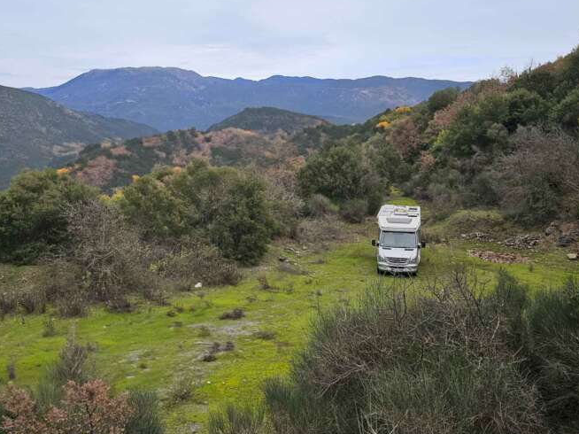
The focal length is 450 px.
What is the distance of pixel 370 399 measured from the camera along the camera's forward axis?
4.23m

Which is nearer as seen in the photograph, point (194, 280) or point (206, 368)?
point (206, 368)

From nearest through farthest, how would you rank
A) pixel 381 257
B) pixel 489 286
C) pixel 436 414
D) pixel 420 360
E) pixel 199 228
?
pixel 436 414
pixel 420 360
pixel 489 286
pixel 381 257
pixel 199 228

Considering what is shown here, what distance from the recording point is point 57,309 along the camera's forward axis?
40.7 ft

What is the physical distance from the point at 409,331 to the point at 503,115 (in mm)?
26160

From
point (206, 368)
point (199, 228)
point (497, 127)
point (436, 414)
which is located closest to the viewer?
point (436, 414)

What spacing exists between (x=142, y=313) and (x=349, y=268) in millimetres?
8073

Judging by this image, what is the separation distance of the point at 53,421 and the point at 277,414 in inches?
84.4

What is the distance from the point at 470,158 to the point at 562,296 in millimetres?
23034

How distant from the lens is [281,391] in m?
5.21

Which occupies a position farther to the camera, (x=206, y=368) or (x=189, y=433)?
(x=206, y=368)

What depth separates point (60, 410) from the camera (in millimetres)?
3829

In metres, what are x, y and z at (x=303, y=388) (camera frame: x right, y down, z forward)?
(0.13, 1.89, 5.24)

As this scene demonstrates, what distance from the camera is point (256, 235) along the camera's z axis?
18414mm

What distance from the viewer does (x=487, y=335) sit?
5116mm

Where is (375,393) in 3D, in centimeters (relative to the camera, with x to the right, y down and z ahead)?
(76, 158, 431)

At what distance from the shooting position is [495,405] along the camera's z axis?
14.4ft

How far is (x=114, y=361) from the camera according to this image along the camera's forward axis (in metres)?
8.73

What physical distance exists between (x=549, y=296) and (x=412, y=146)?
33.5 metres

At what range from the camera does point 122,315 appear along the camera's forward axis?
1212 centimetres

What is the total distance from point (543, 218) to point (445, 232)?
3.88 meters

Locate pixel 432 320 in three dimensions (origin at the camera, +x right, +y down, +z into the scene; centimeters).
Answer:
(155, 111, 521)

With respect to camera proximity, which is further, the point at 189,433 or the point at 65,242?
the point at 65,242
